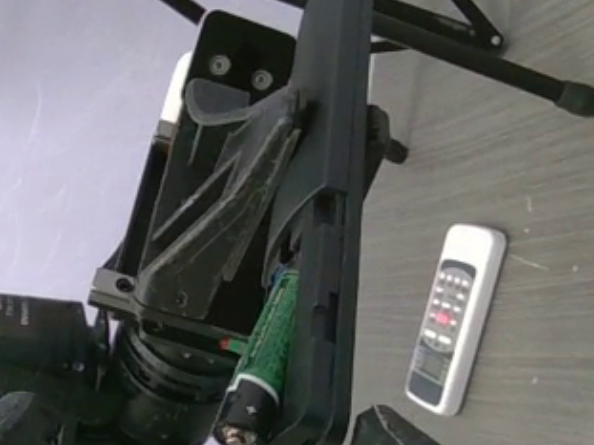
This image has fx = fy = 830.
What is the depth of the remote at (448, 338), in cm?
58.0
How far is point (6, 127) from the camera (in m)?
0.749
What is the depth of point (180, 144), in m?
0.280
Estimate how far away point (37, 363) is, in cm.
31.7
